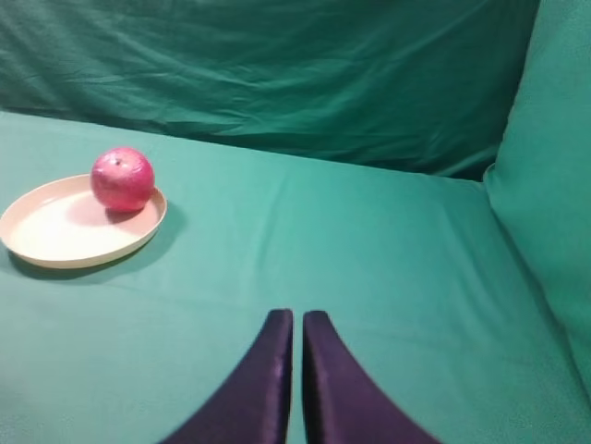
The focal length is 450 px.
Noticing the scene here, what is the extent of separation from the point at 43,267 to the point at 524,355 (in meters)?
0.449

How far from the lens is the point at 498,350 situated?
40.5cm

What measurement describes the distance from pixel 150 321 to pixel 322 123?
41.8 cm

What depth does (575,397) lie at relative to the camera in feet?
1.212

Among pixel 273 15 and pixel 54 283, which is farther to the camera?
pixel 273 15

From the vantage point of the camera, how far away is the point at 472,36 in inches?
23.61

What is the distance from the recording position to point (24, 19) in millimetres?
672

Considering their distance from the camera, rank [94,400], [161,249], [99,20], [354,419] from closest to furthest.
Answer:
[354,419], [94,400], [161,249], [99,20]

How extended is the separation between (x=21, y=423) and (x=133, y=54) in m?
0.529

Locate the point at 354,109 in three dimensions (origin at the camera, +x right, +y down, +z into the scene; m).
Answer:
(0.089, -0.157, 0.681)

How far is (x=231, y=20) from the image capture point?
631mm

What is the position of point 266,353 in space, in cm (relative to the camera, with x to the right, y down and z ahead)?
(-0.6, 2.8, 9.3)

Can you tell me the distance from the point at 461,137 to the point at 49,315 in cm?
58.0

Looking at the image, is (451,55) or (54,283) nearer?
(54,283)

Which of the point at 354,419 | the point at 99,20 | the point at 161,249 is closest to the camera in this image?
the point at 354,419

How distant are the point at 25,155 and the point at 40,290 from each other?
304mm

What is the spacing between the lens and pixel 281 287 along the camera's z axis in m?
0.450

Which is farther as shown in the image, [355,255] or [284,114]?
[284,114]

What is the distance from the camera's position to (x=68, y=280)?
16.94 inches

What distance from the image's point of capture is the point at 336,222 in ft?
1.794

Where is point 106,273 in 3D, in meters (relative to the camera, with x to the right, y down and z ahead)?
(-0.181, 0.057, 0.443)

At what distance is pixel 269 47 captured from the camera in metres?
0.645

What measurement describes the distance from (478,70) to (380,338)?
1.355 ft
